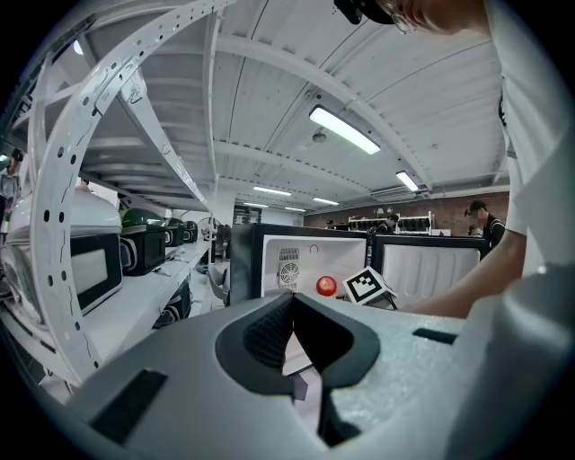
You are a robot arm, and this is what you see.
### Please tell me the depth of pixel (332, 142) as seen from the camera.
Close to 2.15 metres.

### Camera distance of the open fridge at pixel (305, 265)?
That's 0.57 metres.

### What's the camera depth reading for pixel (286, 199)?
4.59 metres.

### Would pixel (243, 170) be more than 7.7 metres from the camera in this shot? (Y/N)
N

